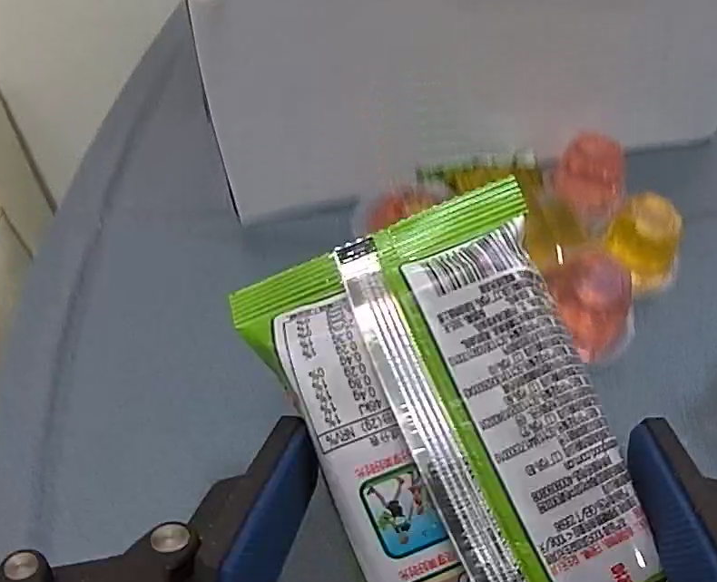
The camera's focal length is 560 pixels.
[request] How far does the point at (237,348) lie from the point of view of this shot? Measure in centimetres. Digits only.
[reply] 22.7
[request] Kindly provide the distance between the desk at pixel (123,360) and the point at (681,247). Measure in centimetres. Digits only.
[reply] 26.7
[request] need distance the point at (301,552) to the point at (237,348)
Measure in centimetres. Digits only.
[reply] 8.7
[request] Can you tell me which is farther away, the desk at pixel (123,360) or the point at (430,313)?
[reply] desk at pixel (123,360)
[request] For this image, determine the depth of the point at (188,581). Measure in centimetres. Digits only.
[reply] 7.6
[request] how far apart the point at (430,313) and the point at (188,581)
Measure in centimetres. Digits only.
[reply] 7.2
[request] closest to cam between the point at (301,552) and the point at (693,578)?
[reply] point at (693,578)
